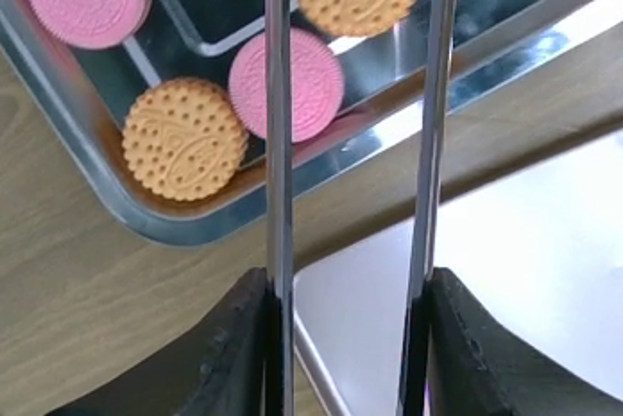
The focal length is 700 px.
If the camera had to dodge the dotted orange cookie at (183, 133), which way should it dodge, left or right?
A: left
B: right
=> B
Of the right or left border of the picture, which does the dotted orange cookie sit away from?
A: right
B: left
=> A
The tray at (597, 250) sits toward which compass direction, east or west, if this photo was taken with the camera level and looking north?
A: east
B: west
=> A
